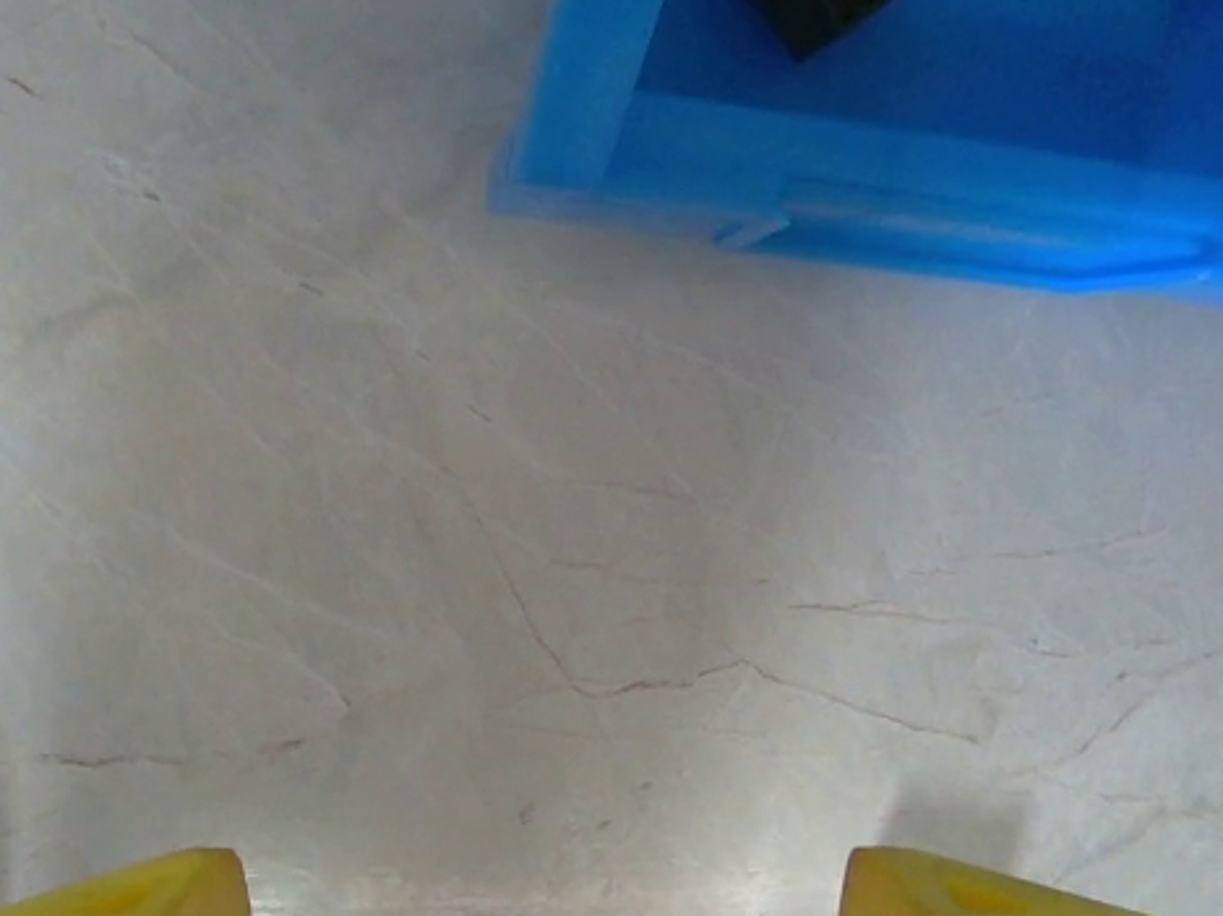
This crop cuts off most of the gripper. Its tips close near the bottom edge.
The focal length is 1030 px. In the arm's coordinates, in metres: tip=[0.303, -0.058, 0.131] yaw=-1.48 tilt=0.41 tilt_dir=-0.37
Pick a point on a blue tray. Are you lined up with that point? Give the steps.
Blue tray: at (1127, 95)
Going straight down, the gripper lands at: (429, 646)
Error right in the picture ≈ 0.144 m
Error up in the picture ≈ 0.110 m
Picture right, in the arm's axes = (cos(yaw), sin(yaw)) = (cos(-1.48), sin(-1.48)) = (0.091, -0.996)
Picture up, in the arm's axes = (-sin(yaw), cos(yaw)) = (0.996, 0.091)
Move = error right × picture right + error up × picture up = 0.144 × (0.091, -0.996) + 0.110 × (0.996, 0.091) = (0.123, -0.133) m
New position = tip + move = (0.303, -0.058) + (0.123, -0.133) = (0.426, -0.191) m
Length of the move = √(0.123² + (-0.133)²) = 0.181 m
Lined up (within 0.02 m)? 0.181 ≥ 0.02, so no
